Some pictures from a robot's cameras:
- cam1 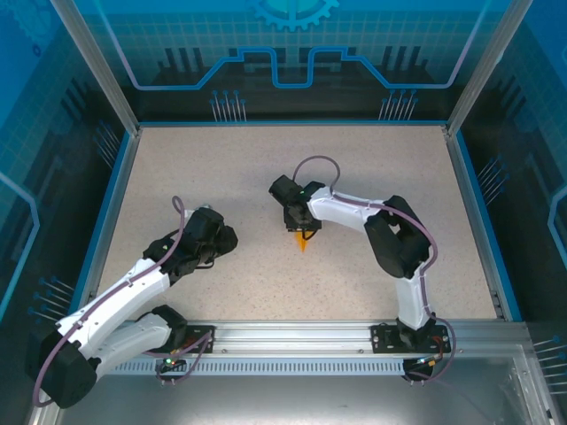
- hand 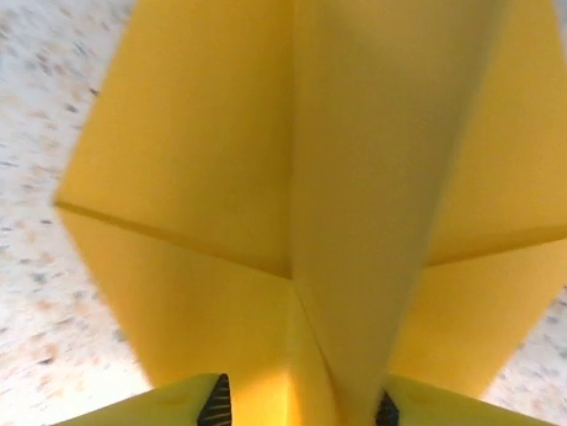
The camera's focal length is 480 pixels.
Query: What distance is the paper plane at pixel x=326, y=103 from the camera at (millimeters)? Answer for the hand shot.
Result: I'd say 92mm.
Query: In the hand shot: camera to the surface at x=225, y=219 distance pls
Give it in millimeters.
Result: The camera is 103mm from the surface at x=225, y=219.
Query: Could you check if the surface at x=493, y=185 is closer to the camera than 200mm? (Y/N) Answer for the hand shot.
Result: Y.
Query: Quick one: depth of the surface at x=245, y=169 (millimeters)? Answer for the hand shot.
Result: Somewhere near 102mm.
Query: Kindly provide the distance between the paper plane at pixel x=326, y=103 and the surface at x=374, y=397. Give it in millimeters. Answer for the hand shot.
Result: About 54mm, straight-line.
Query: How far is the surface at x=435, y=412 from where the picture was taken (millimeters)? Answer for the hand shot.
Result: 71mm from the camera.
